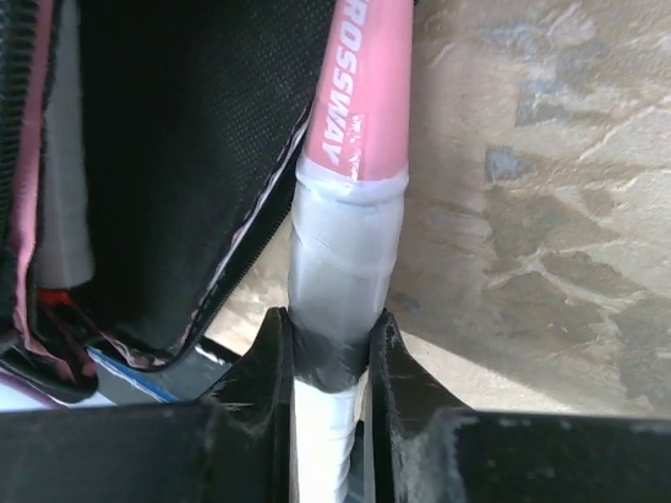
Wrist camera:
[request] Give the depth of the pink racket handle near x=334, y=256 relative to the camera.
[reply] About 107 millimeters.
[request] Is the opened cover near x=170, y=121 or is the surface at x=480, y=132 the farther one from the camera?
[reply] The opened cover near x=170, y=121.
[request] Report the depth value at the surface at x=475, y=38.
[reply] About 98 millimeters.
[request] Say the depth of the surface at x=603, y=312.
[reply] About 114 millimeters.
